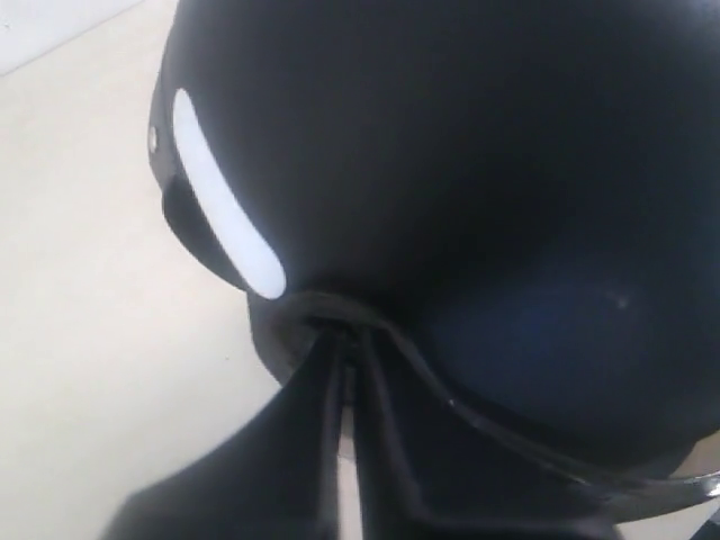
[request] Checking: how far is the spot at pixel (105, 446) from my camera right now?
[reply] About 45.1 centimeters
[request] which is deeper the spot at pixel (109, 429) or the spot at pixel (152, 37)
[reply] The spot at pixel (152, 37)
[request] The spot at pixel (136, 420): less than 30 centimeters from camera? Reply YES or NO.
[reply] NO
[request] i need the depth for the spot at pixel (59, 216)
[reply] About 51.8 centimeters
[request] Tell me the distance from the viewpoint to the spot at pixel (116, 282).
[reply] About 49.7 centimeters
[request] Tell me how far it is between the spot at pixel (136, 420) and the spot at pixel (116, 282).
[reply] About 12.1 centimeters
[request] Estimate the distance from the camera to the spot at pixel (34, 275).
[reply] About 49.9 centimeters
